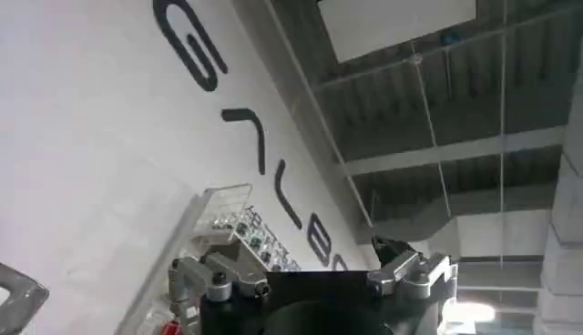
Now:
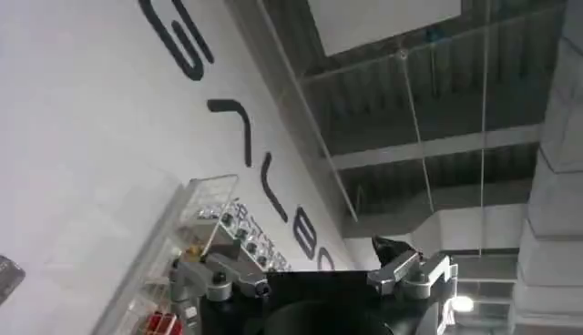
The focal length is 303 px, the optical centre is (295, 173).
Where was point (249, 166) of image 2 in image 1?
[262, 174]
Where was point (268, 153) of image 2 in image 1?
[282, 161]
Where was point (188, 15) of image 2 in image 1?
[203, 28]
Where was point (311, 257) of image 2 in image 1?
[325, 264]
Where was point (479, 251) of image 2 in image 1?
[500, 258]
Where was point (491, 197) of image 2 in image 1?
[512, 203]
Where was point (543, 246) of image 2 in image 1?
[569, 254]
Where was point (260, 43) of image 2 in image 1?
[272, 52]
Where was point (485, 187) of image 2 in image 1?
[506, 193]
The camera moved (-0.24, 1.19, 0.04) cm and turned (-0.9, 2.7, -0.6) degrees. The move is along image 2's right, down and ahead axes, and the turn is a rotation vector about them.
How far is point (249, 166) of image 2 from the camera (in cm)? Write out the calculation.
Match in image 1: (262, 174)
Lens distortion: small
Without the rotation = (262, 174) rotated by (0.9, -2.7, 0.6) degrees = (247, 169)
Parallax in y = 169 − 166 = 3 px, too small to triangulate
Depth by eye ≈ 120.6 cm
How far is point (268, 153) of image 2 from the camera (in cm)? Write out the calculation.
Match in image 1: (282, 161)
Lens distortion: small
Without the rotation = (282, 161) rotated by (0.9, -2.7, 0.6) degrees = (268, 156)
Parallax in y = 156 − 153 = 3 px, too small to triangulate
Depth by eye ≈ 136.8 cm
